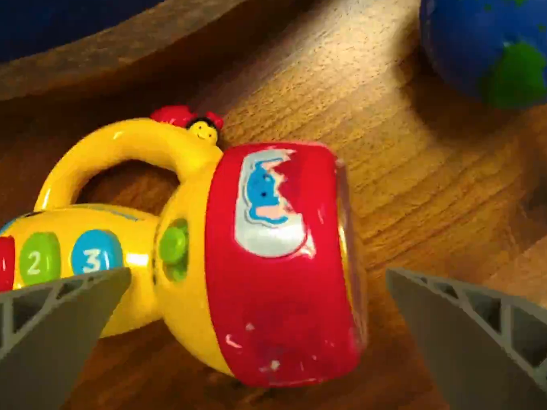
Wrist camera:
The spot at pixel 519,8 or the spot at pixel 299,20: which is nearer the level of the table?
the spot at pixel 299,20
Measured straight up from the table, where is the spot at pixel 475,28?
2.1 inches
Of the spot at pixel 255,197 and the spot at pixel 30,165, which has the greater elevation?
the spot at pixel 255,197
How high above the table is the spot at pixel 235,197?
2.8 inches
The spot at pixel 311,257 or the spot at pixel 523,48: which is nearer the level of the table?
the spot at pixel 523,48
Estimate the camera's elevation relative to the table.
6.7 inches
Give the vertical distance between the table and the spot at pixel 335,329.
2.9 inches
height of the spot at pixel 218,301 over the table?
3.0 inches
